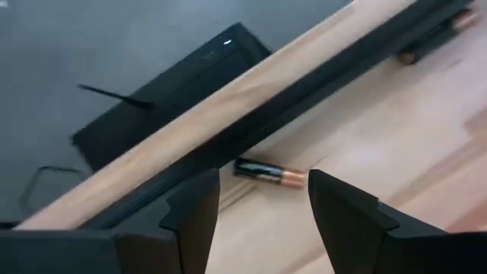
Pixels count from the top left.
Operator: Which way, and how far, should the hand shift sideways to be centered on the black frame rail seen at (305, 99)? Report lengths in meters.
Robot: Right by 0.028 meters.
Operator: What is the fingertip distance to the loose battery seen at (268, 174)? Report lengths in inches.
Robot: Around 2.3 inches.
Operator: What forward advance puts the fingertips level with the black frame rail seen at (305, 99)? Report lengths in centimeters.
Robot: Around 5.8 centimeters.
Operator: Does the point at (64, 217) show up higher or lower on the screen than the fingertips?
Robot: Lower.
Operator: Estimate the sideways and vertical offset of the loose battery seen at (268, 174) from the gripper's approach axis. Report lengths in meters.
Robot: Right by 0.005 meters / down by 0.024 meters.
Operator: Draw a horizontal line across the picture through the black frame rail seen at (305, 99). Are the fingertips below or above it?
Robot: Below.
